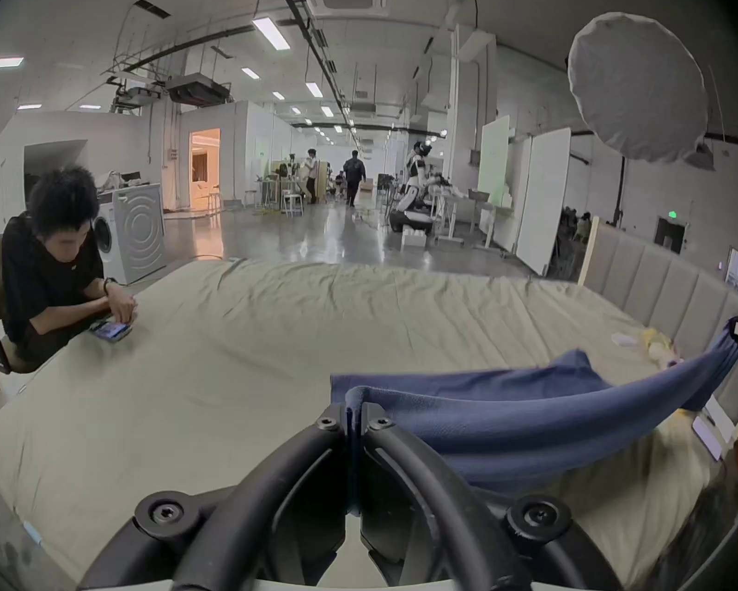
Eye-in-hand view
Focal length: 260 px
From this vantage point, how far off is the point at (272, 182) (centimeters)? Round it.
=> 579 cm
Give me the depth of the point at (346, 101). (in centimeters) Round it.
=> 623 cm
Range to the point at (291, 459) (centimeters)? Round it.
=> 7 cm
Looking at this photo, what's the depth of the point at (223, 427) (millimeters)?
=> 322 mm
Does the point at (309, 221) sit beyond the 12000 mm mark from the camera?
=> no
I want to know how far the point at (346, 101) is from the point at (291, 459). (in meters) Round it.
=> 8.37 m
